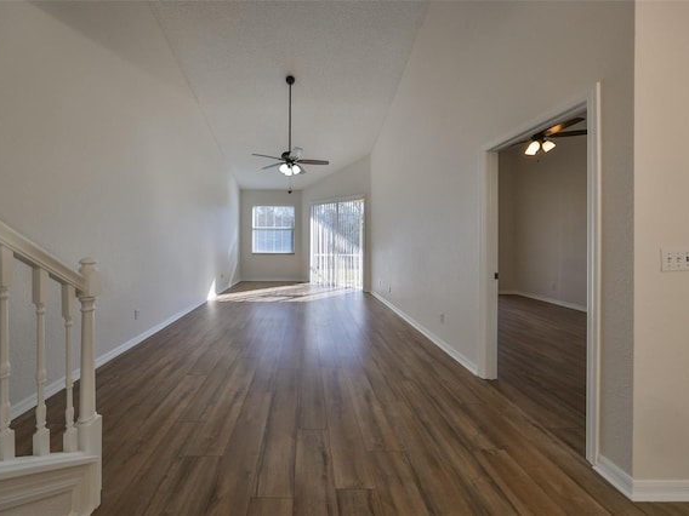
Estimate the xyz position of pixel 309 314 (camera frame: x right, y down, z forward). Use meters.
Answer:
(-0.56, 0.89, 5.30)

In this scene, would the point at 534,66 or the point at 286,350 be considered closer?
the point at 534,66

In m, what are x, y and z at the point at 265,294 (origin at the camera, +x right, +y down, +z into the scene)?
(-1.78, 0.82, 7.39)

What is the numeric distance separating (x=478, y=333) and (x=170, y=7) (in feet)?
15.0

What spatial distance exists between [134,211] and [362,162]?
5568 mm

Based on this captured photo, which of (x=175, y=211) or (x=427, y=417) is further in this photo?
(x=175, y=211)

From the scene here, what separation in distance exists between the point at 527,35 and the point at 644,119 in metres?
1.13

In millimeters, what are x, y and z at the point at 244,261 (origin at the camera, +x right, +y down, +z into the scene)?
(-3126, 95, 10305)

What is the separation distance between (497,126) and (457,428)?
85.2 inches

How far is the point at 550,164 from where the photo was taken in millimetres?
6876

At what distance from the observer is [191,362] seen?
10.1ft

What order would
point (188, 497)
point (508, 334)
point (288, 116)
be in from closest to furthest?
point (188, 497)
point (508, 334)
point (288, 116)

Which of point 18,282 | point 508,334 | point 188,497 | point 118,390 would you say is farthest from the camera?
point 508,334

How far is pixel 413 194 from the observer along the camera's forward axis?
4.66m

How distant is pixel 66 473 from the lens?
4.36ft

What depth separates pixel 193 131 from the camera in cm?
540

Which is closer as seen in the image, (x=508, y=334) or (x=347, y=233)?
(x=508, y=334)

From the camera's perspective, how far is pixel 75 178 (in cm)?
258

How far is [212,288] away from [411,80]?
17.3 feet

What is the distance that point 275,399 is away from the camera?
7.81 feet

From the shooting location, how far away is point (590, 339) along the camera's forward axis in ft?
5.76

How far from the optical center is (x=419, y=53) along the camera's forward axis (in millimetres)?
4206

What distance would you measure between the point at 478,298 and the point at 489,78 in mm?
1782
